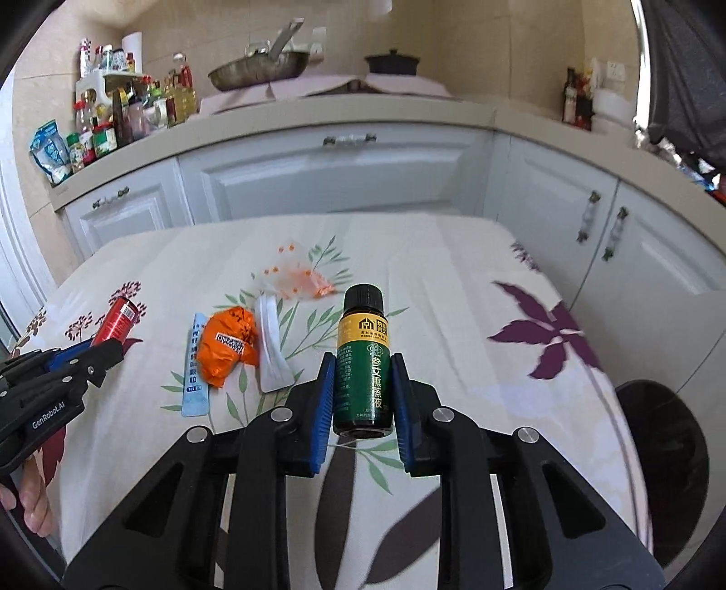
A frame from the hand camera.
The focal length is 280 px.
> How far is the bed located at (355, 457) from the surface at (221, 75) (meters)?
not in this picture
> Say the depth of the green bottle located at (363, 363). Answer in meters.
0.106m
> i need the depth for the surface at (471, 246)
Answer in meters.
0.321m
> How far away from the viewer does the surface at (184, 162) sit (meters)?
0.474m
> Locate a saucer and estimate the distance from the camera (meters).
not visible
